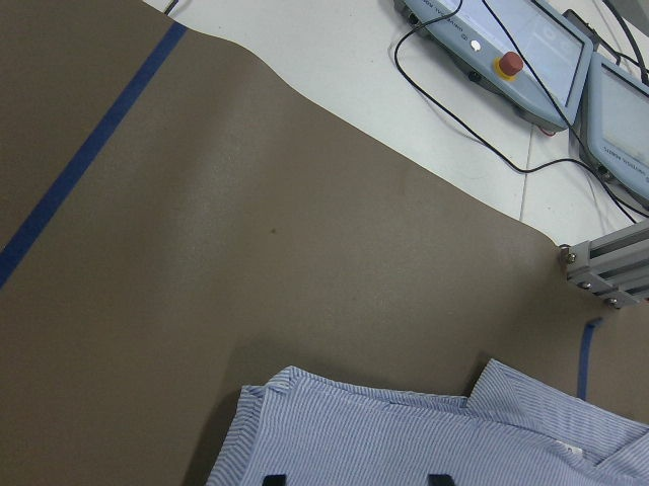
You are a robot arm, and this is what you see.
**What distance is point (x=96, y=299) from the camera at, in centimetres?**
25.5 centimetres

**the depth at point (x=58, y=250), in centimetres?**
25.6 centimetres

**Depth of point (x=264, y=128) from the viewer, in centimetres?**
34.0 centimetres

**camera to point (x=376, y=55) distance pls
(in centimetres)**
57.5 centimetres

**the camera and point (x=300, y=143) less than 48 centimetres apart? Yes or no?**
yes

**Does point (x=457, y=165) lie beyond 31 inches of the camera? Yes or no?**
no

